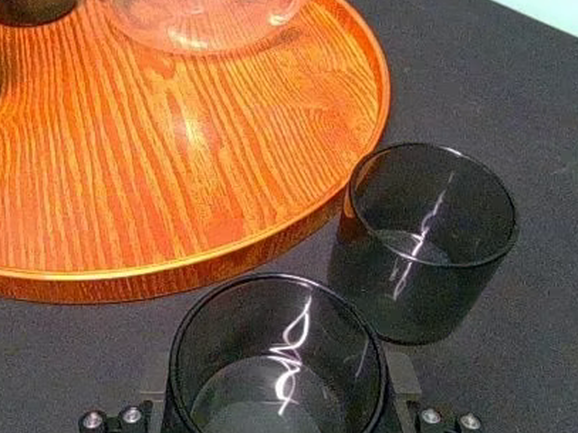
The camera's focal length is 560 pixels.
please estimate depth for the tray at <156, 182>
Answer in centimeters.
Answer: around 28.5 cm
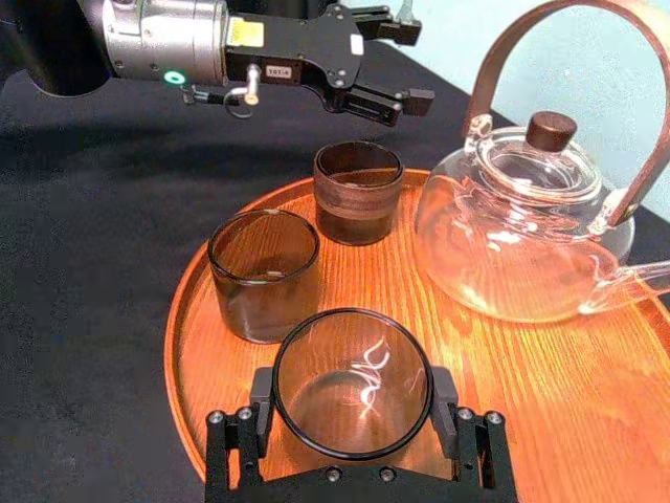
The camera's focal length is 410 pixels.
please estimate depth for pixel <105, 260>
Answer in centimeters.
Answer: around 31.7 cm
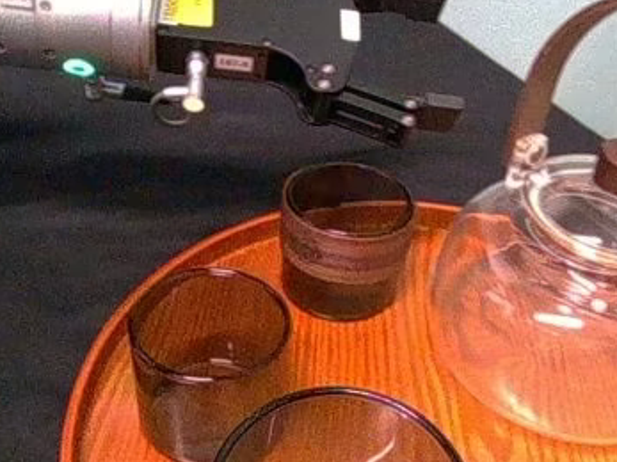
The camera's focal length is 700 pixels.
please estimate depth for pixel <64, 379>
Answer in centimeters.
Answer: around 33.3 cm
